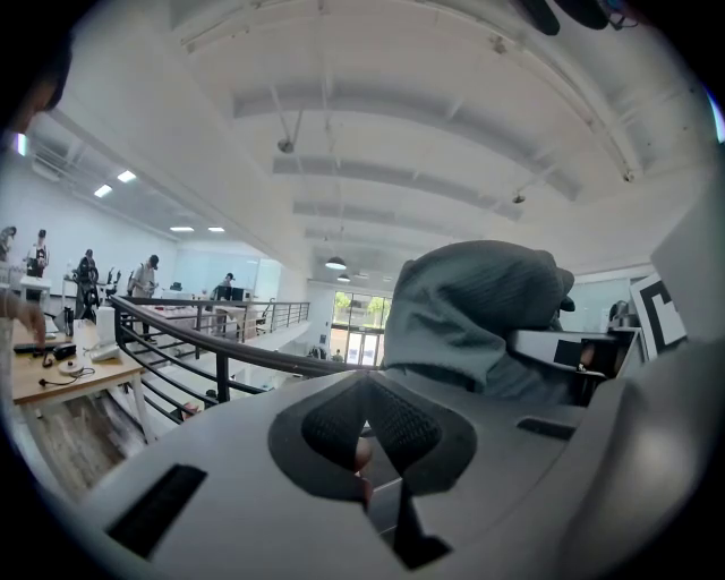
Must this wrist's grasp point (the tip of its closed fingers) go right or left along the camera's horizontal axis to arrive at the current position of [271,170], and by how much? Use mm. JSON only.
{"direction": "left", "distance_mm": 1843}

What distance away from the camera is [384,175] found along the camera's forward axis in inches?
115.63

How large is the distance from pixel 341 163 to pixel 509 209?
151.79 inches

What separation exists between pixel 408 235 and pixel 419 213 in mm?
923

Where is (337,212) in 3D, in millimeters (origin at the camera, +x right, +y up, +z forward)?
(-735, 1994, 4280)

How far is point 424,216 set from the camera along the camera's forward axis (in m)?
4.25

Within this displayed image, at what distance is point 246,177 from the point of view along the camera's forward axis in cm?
224.1

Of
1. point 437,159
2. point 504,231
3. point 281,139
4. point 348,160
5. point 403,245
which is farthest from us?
point 403,245

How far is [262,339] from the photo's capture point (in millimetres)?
3695

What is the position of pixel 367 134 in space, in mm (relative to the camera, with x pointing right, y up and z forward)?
(43, 2321, 2070)

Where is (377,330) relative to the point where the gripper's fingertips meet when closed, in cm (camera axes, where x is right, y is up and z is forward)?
(57.6, -186.4, 738.1)

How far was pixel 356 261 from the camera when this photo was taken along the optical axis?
659.3 cm

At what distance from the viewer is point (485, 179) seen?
246.4 cm

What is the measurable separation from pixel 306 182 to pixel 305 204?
3.487 feet

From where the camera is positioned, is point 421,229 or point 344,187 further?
point 421,229

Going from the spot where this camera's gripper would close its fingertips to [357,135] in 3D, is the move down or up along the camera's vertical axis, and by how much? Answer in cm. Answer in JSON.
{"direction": "up", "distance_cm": 239.1}

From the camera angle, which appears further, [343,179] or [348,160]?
[343,179]

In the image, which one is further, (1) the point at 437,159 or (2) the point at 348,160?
(2) the point at 348,160

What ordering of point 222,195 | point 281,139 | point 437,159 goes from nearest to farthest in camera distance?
point 281,139, point 222,195, point 437,159

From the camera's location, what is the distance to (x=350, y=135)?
210.7cm

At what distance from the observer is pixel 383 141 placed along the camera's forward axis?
2173 millimetres

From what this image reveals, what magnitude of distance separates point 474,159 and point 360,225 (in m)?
3.35

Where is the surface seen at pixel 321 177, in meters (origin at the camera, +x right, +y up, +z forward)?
(-0.899, 2.279, 3.114)

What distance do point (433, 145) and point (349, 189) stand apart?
2.03 meters

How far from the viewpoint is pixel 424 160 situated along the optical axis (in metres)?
2.44

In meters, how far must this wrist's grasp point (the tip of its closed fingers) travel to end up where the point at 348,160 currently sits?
3.54

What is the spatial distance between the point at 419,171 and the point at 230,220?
11.096 feet
